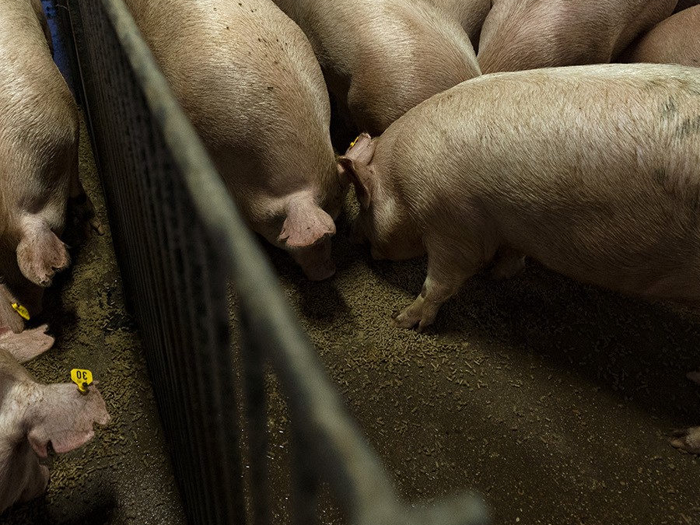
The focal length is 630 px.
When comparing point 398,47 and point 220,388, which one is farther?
point 398,47

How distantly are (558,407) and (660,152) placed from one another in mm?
1102

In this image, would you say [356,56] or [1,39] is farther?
[356,56]

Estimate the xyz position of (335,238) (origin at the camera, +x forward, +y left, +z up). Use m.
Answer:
(3.47, 0.10, 0.15)

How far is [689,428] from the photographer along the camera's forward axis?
8.75ft

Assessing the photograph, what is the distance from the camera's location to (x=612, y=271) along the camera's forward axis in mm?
2527

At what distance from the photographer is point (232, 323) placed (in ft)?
10.4

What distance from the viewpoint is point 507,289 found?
10.7 ft

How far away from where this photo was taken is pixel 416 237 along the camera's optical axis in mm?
2979

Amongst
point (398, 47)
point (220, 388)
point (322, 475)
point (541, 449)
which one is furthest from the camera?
point (398, 47)

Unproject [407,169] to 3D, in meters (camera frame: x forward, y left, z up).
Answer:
(2.76, -0.23, 0.42)

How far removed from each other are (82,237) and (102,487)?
1.53 m

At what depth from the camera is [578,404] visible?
109 inches

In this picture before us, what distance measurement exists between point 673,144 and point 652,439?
3.82ft

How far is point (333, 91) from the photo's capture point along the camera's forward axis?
379 cm

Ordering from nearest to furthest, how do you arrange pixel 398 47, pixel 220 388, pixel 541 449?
1. pixel 220 388
2. pixel 541 449
3. pixel 398 47

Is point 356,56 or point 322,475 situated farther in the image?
point 356,56

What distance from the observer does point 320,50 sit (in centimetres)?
357

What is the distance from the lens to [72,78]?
14.4ft

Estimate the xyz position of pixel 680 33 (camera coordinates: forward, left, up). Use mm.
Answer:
(3642, -1813, 1298)

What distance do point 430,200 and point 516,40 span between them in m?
1.47

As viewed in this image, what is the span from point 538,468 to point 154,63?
2151 millimetres

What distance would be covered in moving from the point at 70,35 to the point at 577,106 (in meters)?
2.98
